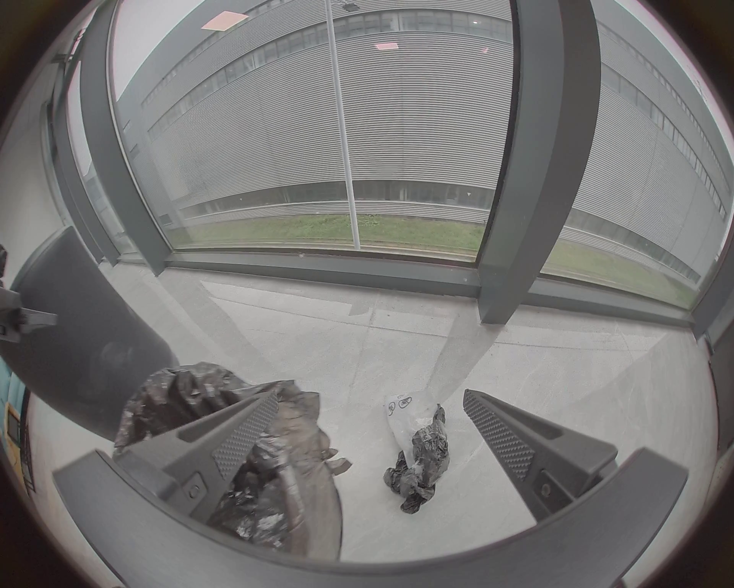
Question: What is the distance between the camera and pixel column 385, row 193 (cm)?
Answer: Approximately 43.8 cm.

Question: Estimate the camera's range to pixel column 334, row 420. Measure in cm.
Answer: Approximately 32.1 cm.

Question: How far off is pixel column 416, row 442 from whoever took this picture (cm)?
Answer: Approximately 22.8 cm.

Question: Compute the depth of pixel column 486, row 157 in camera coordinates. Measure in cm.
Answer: Approximately 31.9 cm.

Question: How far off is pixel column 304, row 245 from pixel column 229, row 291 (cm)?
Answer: Approximately 30.3 cm.

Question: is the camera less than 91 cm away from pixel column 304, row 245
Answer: Yes.

